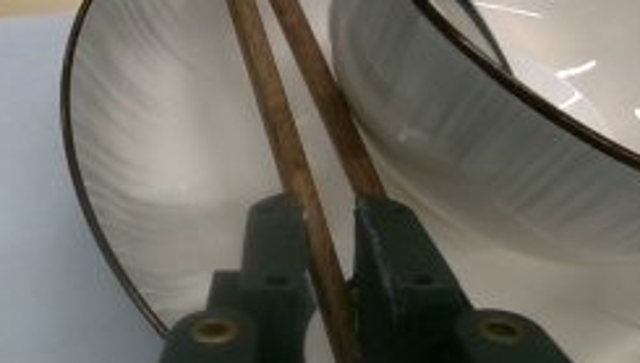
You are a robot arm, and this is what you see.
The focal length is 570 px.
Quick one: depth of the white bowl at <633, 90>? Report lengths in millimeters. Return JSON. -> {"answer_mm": 161}
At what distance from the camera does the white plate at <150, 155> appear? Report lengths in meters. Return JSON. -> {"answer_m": 0.134}
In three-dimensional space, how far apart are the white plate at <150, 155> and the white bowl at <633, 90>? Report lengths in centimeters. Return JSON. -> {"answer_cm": 12.9}
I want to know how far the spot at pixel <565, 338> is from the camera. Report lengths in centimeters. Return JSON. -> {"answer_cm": 14.9}
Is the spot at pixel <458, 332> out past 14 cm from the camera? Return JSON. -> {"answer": false}
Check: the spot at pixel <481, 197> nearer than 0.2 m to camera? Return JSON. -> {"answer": true}
